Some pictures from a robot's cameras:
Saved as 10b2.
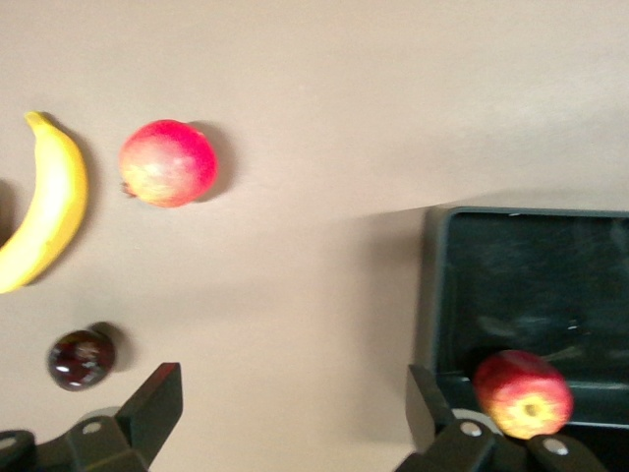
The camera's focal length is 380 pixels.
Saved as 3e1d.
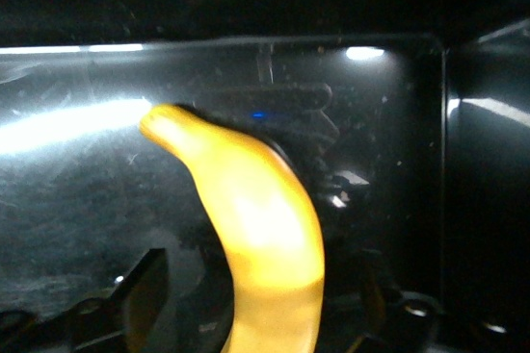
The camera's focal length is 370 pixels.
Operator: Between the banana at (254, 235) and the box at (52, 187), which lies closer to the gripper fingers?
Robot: The banana.
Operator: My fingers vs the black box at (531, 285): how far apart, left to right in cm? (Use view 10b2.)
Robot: Right 21.8 centimetres.
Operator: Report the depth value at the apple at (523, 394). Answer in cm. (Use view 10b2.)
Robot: About 32.1 centimetres.
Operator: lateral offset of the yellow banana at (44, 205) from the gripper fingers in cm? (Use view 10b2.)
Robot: Left 24.8 centimetres.
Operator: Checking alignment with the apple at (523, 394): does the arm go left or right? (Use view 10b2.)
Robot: Right.
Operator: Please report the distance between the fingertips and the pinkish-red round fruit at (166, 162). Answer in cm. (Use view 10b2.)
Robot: About 21.8 centimetres.
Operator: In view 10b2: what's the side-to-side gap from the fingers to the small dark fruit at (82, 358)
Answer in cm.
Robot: Left 22.1 centimetres.
